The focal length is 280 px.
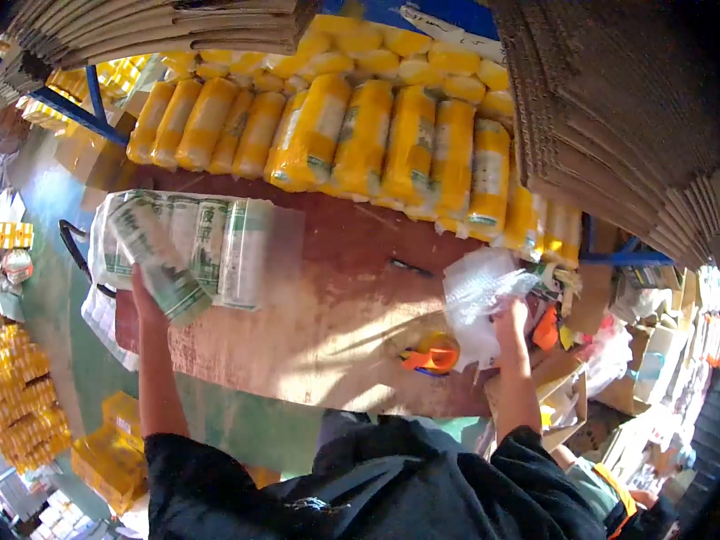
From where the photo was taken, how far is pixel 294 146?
48.3cm

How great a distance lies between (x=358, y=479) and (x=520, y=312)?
46.0 cm

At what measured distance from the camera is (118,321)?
2.161 ft

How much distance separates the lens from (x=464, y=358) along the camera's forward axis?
73.9 cm

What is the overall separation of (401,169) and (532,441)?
0.53 metres

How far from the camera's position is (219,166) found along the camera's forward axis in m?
0.63

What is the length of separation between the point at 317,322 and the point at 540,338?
0.73 metres

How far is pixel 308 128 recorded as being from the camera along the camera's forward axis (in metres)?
0.48

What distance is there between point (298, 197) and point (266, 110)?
0.845 ft

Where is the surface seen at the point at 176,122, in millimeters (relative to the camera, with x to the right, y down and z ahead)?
(-453, -376, 512)

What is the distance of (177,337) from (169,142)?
1.838 feet

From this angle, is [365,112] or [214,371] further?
[214,371]

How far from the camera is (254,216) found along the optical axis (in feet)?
1.82

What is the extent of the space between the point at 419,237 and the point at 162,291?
0.62 metres

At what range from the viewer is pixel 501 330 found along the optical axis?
1.784ft

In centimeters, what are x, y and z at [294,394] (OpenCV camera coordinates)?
(-18.3, 35.9, 72.4)

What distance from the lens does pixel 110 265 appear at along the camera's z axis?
1.682ft

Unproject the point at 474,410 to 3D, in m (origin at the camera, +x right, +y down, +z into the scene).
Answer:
(0.395, 0.470, 0.795)

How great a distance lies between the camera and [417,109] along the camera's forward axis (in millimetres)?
485
